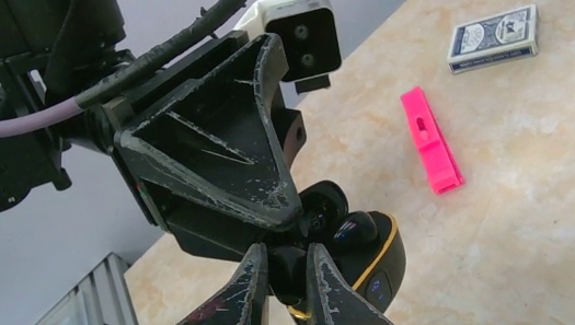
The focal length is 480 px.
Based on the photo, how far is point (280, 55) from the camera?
0.249 metres

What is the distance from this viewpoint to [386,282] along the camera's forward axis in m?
0.168

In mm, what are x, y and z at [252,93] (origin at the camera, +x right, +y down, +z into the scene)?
(-16, -32, 227)

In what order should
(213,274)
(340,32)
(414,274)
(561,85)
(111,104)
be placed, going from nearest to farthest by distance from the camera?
(111,104) → (414,274) → (561,85) → (213,274) → (340,32)

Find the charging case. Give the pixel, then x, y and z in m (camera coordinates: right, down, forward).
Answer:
[375,258], at (0.031, 0.034, 0.164)

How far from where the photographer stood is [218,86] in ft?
0.749

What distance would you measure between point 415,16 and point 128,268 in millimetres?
548

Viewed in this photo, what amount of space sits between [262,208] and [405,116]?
39.8cm

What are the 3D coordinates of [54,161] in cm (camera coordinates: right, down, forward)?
(-13.2, 0.0, 27.3)

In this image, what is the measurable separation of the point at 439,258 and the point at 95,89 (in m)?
0.306

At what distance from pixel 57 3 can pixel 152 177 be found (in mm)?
114

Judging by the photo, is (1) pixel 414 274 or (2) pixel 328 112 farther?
(2) pixel 328 112

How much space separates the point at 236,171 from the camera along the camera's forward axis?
0.623 feet

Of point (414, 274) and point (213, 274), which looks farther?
point (213, 274)

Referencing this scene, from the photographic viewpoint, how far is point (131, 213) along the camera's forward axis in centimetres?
70.4

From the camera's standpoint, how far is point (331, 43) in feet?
0.940

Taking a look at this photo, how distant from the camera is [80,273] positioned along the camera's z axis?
0.703 m

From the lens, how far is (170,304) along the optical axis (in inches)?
22.04

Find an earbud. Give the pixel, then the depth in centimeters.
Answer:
[287,279], 16.4 centimeters
